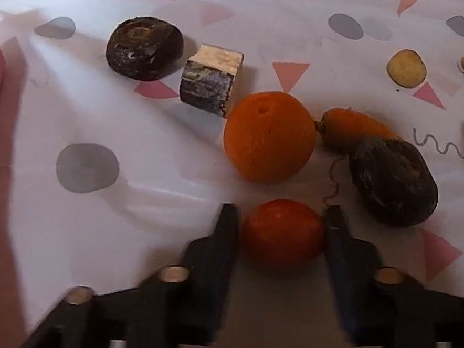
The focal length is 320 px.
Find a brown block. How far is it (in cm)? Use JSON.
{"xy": [211, 80], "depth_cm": 14.4}
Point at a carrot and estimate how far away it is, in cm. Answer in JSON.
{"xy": [356, 127], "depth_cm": 15.7}
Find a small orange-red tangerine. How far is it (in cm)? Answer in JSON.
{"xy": [282, 235], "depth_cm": 10.5}
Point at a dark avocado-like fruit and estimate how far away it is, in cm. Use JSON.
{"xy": [392, 182], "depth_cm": 12.7}
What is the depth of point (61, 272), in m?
0.095
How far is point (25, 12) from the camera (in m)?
0.175
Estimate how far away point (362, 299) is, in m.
0.072
